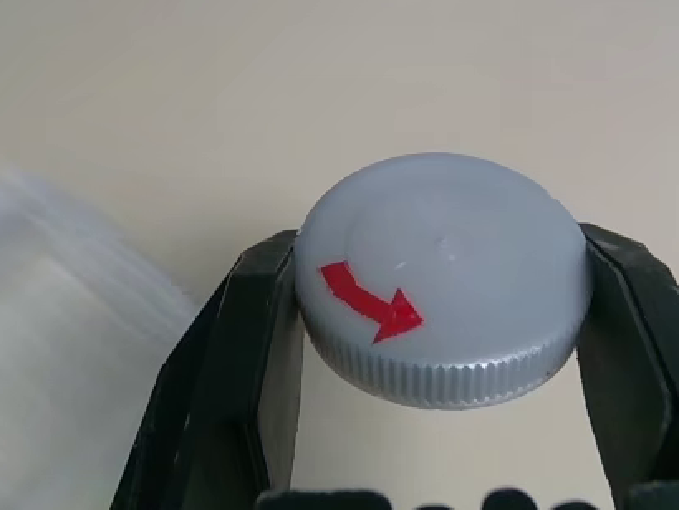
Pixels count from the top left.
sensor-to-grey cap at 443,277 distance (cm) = 10.8
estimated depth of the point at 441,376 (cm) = 10.0
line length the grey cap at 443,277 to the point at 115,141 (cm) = 28.6
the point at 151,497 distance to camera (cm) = 7.7
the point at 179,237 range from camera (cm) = 31.0
